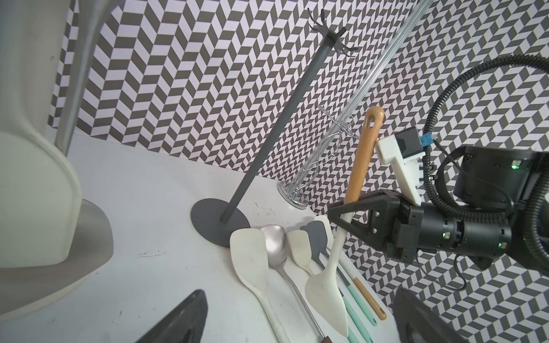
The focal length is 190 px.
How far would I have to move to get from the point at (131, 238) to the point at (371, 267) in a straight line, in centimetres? 74.8
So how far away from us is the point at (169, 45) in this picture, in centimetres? 38.2
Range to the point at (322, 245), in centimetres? 61.7
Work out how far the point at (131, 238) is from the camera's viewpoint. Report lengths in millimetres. 301
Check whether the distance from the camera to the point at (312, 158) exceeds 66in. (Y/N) N.
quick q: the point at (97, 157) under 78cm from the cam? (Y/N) Y.
